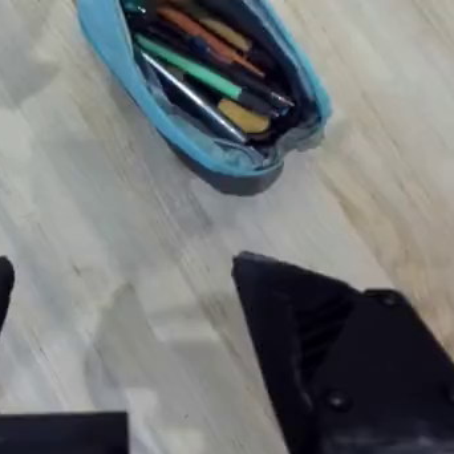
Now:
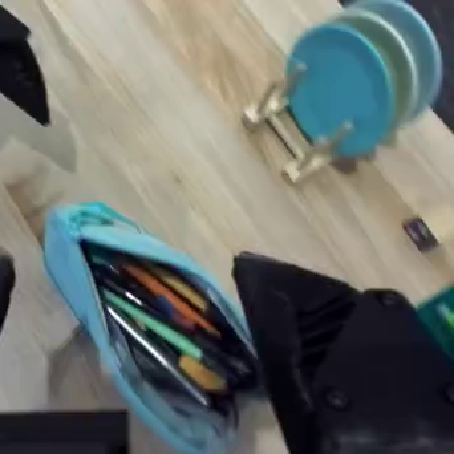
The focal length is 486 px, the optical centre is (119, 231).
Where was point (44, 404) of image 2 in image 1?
[83, 162]
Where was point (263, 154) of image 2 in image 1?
out of view
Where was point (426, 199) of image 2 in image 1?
out of view
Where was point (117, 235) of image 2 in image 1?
out of view
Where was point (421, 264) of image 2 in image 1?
out of view
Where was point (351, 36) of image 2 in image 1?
out of view
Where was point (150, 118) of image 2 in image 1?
out of view
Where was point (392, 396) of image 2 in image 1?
on the gripper
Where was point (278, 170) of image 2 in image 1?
out of view
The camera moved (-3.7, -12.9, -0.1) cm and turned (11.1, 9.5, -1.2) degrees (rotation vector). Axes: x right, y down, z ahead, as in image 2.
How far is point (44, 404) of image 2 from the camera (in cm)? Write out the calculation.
Same point in image 1: (83, 162)
Lens distortion: small
Without the rotation = (83, 162) rotated by (-11.1, -9.5, 1.2) degrees = (1, 255)
Shift in y = 255 - 404 = -149 px
Pixels from centre = 255 - 231 = 24 px
Depth = (focal length * move down - pixels from centre * move ahead) / shift = (486 * (-12.9) - 24 * (-0.1)) / (-149) = (-6269.4 - (-2.4)) / (-149) = -6267 / (-149) = 42.1 cm
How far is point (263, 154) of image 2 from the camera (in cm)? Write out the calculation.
Same point in image 1: out of view, so can't triangulate
Depth: about 47.8 cm
